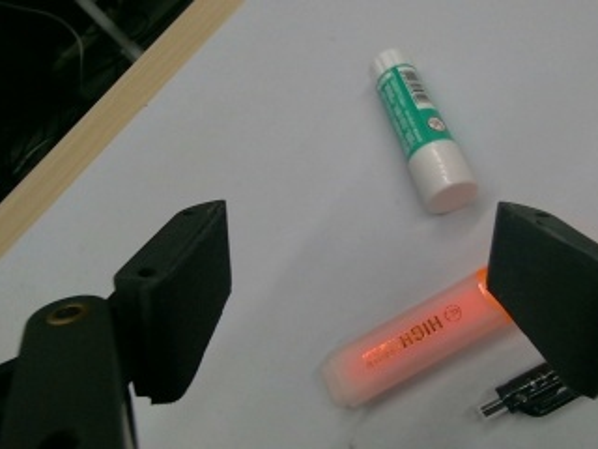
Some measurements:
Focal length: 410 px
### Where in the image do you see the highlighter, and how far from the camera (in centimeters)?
column 415, row 345, 16.7 centimeters

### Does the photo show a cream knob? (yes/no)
No

